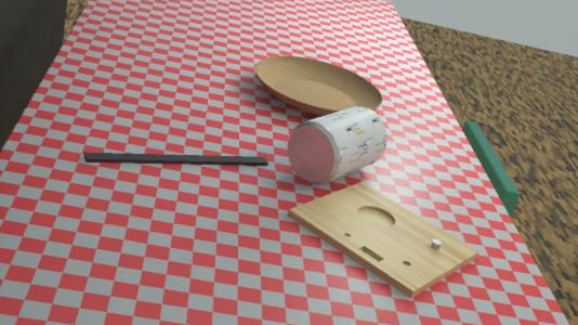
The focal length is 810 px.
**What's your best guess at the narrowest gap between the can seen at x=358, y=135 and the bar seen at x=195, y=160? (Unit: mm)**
About 24 millimetres.

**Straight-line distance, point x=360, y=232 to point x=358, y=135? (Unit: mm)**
About 135 millimetres.

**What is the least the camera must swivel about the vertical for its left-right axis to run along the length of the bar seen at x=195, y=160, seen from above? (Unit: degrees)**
About 22 deg.

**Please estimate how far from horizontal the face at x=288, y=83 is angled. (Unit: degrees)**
About 1 deg.

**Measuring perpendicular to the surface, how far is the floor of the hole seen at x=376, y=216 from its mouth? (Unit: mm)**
About 5 millimetres.

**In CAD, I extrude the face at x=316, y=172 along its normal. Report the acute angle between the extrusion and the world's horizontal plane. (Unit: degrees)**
About 0 deg.

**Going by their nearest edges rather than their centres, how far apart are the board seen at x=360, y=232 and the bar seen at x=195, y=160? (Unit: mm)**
About 88 millimetres.

